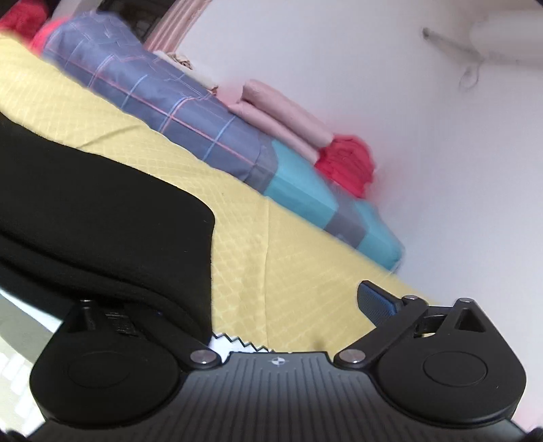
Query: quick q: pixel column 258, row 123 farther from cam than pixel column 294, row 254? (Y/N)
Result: Y.
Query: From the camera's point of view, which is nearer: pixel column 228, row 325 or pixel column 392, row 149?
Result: Pixel column 228, row 325.
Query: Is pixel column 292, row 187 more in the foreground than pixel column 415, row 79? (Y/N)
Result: Y.
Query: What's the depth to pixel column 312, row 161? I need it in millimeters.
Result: Approx. 1183 mm.
